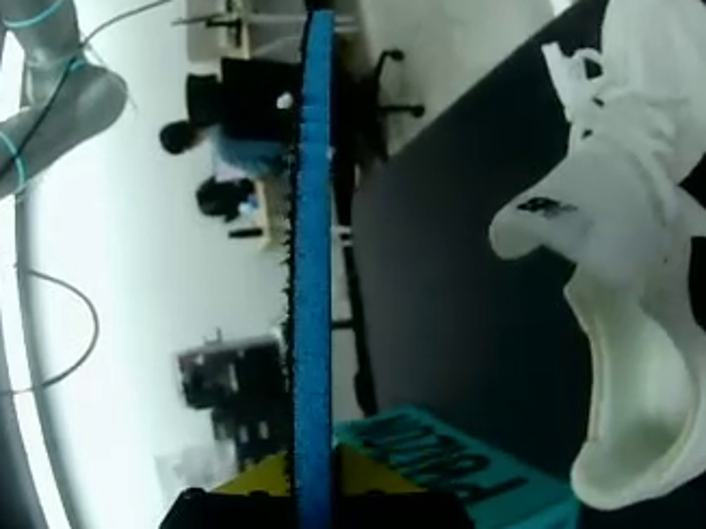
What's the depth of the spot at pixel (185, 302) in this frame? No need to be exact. Approximately 10 feet.
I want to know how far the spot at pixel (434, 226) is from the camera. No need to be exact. Approximately 2 feet.
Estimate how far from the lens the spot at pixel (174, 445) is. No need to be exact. That's 9 feet.
